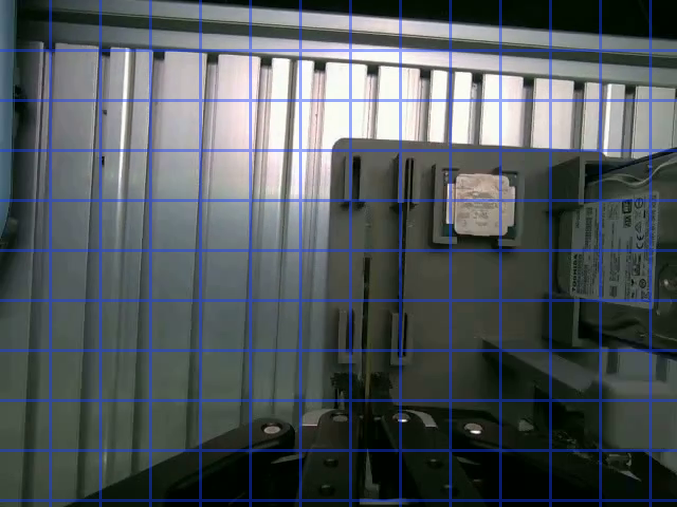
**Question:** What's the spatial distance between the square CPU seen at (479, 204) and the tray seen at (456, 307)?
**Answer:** Approximately 77 millimetres.

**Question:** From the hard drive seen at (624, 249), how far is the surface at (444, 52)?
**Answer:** Approximately 189 millimetres.

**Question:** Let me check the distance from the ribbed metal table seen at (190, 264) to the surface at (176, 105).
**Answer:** roughly 119 millimetres

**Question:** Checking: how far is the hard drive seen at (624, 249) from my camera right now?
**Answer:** Approximately 234 millimetres.

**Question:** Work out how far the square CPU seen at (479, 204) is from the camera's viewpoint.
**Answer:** Around 292 millimetres.

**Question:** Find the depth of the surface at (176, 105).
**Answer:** It's about 306 millimetres away.

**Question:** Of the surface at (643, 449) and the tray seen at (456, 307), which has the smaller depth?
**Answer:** The surface at (643, 449) is closest.

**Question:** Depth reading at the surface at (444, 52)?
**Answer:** Looks like 312 millimetres.

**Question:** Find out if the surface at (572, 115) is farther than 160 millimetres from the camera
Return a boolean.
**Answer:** true

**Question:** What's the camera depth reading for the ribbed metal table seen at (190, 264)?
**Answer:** About 306 millimetres.

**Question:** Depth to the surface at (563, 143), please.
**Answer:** Roughly 314 millimetres.

